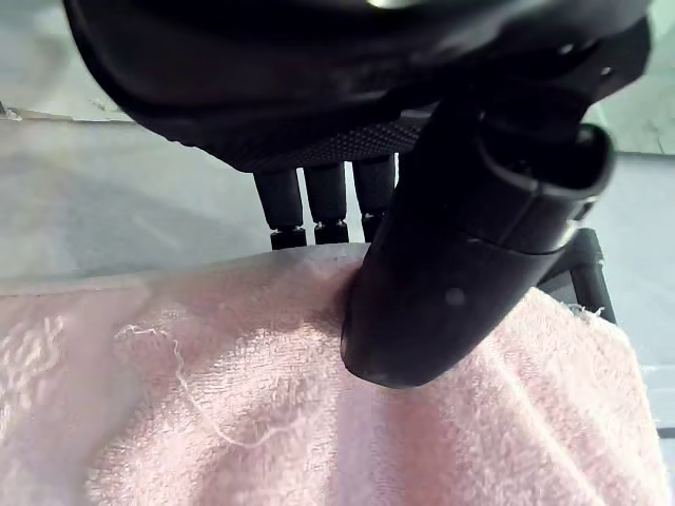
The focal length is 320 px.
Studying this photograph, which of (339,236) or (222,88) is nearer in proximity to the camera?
(222,88)

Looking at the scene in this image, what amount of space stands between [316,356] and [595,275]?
154 millimetres

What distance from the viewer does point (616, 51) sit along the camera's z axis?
0.046m

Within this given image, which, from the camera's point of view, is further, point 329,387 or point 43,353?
point 43,353

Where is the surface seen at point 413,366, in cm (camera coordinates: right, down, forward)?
(1.4, 2.3, 7.3)

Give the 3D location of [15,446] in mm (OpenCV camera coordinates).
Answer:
(-122, 65, 113)

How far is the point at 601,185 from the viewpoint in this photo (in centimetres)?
4.3

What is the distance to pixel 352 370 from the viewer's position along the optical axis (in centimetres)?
7.9

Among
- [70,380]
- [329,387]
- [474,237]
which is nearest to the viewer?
[474,237]

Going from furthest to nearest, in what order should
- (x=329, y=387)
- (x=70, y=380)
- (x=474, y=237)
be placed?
(x=70, y=380) → (x=329, y=387) → (x=474, y=237)

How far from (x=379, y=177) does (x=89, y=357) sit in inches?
4.75

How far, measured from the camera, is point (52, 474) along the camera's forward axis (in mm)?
109

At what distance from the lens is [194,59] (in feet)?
0.155

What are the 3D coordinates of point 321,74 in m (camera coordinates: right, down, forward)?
(-0.005, -0.028, 0.046)

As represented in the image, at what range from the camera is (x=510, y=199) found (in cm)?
4.2

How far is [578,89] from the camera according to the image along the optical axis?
4.5cm

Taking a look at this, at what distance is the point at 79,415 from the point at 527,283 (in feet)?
0.482

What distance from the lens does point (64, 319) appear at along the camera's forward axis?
12.4 centimetres

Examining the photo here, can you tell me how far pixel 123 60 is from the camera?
47 millimetres

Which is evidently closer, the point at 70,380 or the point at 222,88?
the point at 222,88

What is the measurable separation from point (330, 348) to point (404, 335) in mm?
33

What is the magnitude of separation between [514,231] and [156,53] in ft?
0.189
